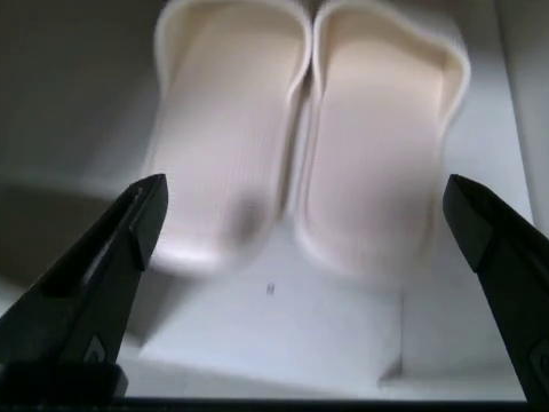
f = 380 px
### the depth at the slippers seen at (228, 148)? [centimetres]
About 18 cm

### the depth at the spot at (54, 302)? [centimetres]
About 7 cm

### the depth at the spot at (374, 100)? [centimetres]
About 19 cm

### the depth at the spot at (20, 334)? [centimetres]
About 7 cm

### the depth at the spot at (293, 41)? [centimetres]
About 20 cm

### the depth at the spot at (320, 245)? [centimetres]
About 16 cm

